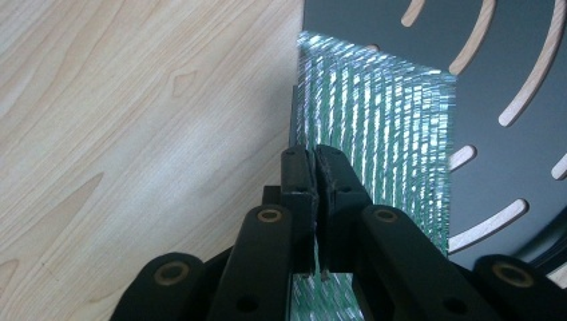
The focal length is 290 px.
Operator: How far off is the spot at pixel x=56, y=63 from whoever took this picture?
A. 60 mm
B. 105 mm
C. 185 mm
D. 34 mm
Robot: C
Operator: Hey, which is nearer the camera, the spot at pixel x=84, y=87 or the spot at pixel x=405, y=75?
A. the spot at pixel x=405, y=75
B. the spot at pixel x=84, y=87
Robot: A
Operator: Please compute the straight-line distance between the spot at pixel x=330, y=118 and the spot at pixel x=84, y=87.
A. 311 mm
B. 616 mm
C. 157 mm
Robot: C
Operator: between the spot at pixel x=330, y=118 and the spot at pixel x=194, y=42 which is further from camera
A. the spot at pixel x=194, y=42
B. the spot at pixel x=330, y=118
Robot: A
